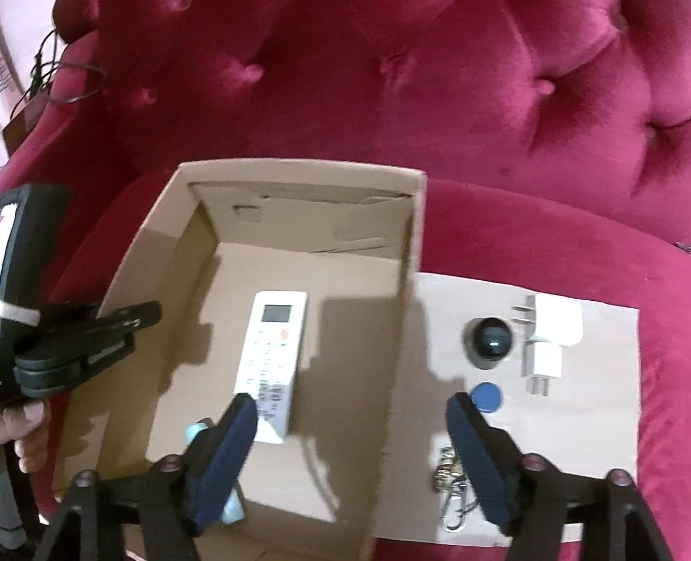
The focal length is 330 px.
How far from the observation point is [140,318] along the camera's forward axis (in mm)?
207

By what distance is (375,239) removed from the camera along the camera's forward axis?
0.297 metres

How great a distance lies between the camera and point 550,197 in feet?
1.214

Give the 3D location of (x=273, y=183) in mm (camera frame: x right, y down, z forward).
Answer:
(-60, -82, 258)

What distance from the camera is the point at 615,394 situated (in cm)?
22.5

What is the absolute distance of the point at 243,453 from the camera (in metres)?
0.087

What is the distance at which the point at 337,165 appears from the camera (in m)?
0.231

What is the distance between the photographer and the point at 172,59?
12.99 inches

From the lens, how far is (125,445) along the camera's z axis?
0.204m

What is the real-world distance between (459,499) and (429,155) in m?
0.377

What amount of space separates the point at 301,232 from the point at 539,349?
0.796 ft

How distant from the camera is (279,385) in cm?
24.4

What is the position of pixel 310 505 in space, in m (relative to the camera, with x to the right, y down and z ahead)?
(-0.029, 0.177, 0.211)

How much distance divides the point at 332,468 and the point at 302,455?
2.6 centimetres

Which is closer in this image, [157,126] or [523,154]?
[523,154]

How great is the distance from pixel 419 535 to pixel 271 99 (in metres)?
0.494

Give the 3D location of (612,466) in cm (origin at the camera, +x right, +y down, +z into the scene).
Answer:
(25.6, 17.1, 19.1)

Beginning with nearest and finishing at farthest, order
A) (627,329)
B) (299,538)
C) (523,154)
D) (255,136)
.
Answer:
(299,538)
(627,329)
(523,154)
(255,136)

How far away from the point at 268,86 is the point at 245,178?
19.2 centimetres

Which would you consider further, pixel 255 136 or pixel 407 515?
pixel 255 136

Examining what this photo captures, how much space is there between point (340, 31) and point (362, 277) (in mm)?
280

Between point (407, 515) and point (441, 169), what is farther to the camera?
point (441, 169)

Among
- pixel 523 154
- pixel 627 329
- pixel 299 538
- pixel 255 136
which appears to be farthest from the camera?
pixel 255 136
